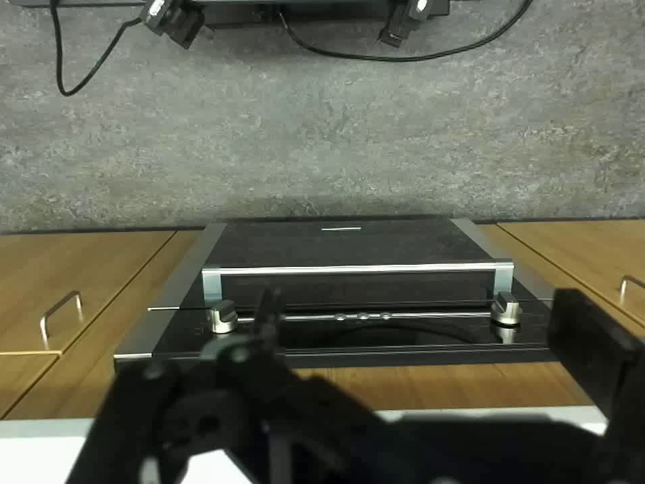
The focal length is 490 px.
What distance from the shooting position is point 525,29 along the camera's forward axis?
1162 mm

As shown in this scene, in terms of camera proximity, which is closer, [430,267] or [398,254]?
[430,267]

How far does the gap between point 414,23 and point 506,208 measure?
0.55m

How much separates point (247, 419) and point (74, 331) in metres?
0.67

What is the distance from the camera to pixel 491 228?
1158 millimetres

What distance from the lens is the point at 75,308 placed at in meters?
0.75

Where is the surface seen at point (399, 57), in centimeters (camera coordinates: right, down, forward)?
(18.4, -44.2, 118.2)

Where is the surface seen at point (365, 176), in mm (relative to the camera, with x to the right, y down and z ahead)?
(110, -169, 1270)

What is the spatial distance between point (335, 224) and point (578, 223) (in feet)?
1.97

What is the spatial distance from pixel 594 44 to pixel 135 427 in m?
1.37

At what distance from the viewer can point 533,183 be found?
1.27m

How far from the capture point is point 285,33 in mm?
1171

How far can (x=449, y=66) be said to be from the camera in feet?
3.90

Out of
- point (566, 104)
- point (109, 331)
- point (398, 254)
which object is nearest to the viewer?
point (109, 331)

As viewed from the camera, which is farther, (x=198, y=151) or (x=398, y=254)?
(x=198, y=151)

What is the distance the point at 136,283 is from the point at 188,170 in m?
0.49

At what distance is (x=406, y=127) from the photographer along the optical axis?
123.3cm

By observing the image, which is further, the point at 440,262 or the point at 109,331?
the point at 440,262

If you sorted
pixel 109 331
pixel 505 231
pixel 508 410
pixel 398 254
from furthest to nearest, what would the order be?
1. pixel 505 231
2. pixel 398 254
3. pixel 109 331
4. pixel 508 410

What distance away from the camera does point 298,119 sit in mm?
1231

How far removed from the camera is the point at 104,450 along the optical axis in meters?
0.09

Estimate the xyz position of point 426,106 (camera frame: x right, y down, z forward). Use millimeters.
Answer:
(256, -334, 1217)

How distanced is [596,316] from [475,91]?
1.18 meters
